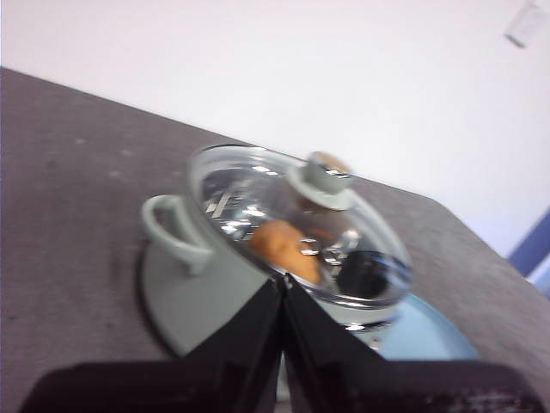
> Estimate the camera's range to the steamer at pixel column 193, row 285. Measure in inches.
About 11.8 inches
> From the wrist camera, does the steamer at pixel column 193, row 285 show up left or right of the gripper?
Left
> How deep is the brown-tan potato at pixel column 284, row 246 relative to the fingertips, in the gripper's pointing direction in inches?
About 9.4 inches
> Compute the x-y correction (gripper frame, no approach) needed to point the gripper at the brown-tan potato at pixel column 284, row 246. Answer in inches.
Right: 0.1 inches / down: 4.0 inches
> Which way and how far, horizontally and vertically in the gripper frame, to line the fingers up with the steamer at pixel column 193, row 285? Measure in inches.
Left: 2.6 inches / down: 3.5 inches
